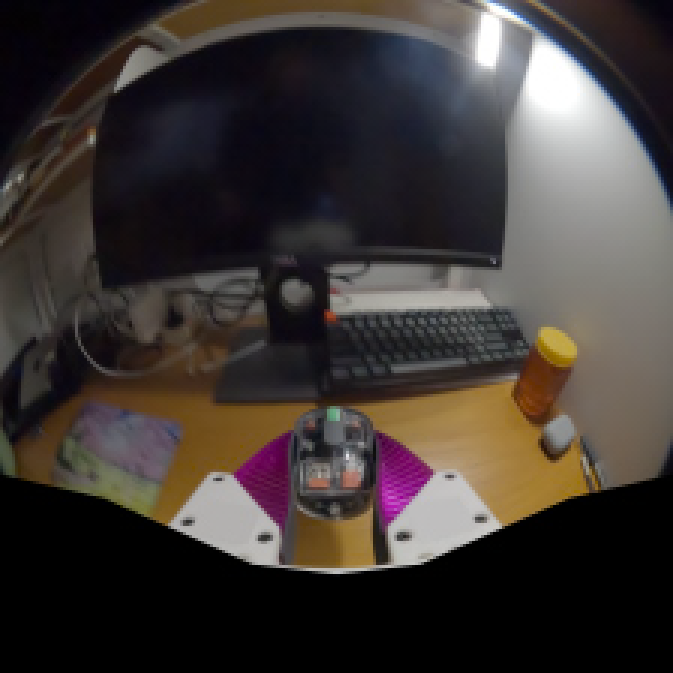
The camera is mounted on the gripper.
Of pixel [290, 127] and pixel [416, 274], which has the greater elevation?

pixel [290, 127]

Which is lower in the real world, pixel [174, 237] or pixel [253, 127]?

pixel [174, 237]

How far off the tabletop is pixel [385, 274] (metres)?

0.063

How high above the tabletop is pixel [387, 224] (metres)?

0.224

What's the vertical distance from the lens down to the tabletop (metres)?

0.268

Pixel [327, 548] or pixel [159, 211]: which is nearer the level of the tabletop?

pixel [327, 548]

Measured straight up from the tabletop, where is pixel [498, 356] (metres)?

0.047

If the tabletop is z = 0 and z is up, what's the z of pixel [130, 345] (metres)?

0.000

